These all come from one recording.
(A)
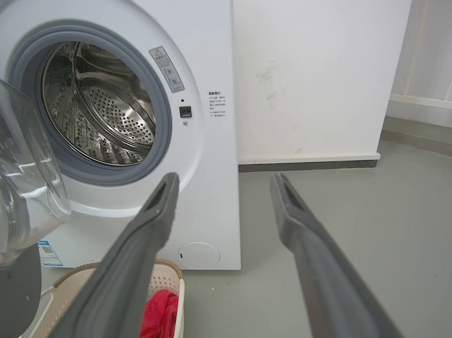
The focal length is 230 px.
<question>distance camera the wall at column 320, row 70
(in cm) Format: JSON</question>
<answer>{"answer_cm": 93.8}</answer>
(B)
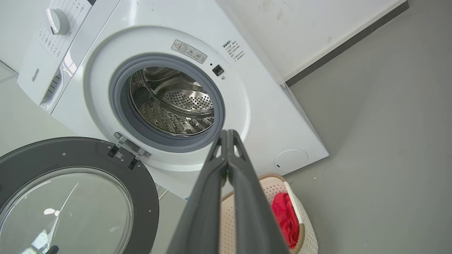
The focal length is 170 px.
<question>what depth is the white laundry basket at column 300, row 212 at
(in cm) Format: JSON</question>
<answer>{"answer_cm": 40.7}</answer>
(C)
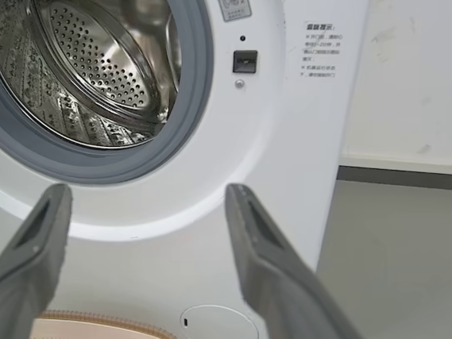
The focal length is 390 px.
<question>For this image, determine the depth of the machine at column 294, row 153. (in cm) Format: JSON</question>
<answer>{"answer_cm": 41.8}</answer>
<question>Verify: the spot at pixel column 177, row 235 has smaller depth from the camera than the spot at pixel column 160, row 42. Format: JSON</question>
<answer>{"answer": true}</answer>
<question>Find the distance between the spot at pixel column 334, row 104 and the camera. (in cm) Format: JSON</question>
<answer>{"answer_cm": 38.8}</answer>
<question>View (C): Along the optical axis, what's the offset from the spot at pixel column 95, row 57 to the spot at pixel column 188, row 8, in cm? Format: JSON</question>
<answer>{"answer_cm": -41.4}</answer>
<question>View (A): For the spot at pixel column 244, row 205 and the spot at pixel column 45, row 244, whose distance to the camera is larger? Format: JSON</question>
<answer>{"answer": "spot at pixel column 244, row 205"}</answer>
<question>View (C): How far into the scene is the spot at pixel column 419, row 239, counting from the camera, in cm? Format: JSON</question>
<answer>{"answer_cm": 93.3}</answer>
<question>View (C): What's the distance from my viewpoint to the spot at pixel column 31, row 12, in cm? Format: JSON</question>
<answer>{"answer_cm": 72.3}</answer>
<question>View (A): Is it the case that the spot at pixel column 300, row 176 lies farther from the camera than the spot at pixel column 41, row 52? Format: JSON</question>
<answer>{"answer": true}</answer>
